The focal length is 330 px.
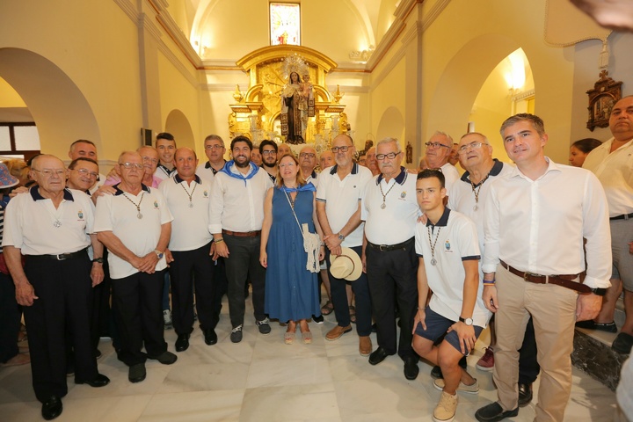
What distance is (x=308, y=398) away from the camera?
2.32 metres

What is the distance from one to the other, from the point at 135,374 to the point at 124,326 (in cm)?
38

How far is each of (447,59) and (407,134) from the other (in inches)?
85.3

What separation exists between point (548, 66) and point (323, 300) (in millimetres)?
3892

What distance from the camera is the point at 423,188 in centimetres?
205

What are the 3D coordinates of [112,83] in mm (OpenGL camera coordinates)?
(-3321, 2078, -5320)

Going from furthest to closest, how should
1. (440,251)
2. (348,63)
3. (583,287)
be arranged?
(348,63)
(440,251)
(583,287)

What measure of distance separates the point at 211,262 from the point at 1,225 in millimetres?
1601

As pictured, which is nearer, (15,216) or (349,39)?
(15,216)

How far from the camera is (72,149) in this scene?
10.5 ft

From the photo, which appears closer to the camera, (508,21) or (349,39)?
(508,21)

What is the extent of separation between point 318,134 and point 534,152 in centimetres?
850

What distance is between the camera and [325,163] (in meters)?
4.26

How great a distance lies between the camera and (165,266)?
2.76 meters

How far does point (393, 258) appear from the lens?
8.27ft

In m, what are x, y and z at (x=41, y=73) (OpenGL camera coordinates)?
(-3.48, 1.74, -4.15)

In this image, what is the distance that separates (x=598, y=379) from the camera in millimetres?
2453

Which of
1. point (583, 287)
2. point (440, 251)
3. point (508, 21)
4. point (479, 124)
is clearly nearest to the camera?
point (583, 287)

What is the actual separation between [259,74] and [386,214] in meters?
10.3

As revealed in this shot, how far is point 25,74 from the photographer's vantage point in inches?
164

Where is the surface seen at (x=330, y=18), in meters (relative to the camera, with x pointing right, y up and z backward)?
(0.50, 7.06, -11.98)

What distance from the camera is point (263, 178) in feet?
10.7

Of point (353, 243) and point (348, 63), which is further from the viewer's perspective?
point (348, 63)
